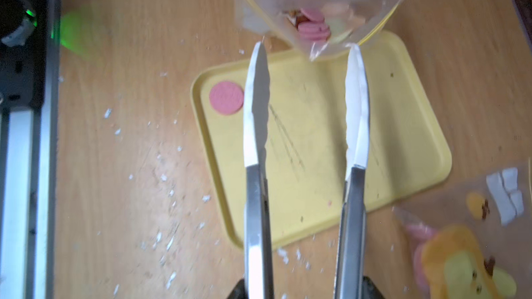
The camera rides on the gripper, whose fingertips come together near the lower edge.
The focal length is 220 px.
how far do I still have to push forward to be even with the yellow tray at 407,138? ~23.3cm
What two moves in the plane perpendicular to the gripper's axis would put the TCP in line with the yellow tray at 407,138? Right 15.0cm; down 2.4cm
